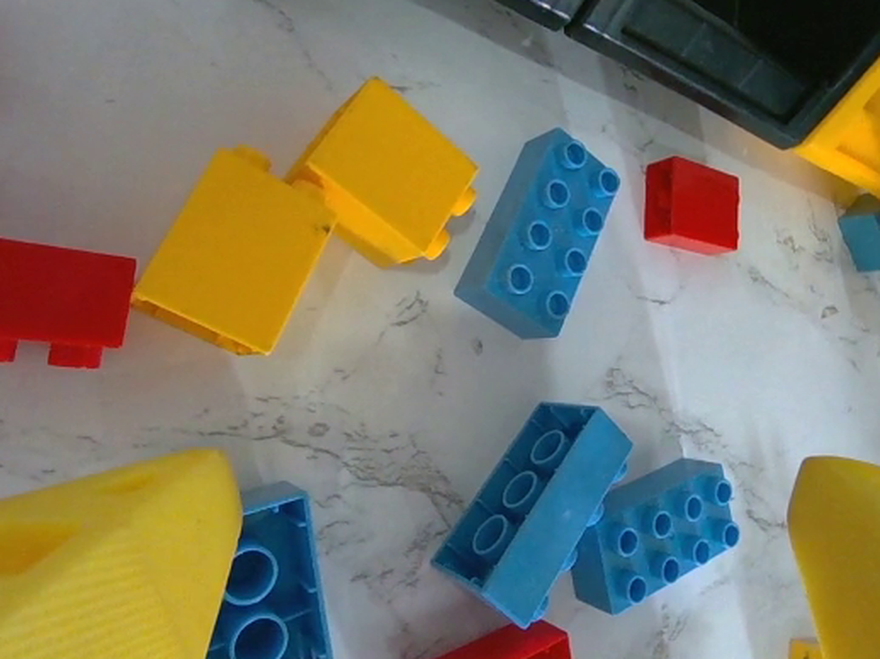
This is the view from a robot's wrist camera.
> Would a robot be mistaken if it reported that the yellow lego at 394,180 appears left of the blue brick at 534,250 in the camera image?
no
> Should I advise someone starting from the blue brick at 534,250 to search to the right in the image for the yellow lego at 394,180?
no
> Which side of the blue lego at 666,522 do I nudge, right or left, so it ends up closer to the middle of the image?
right
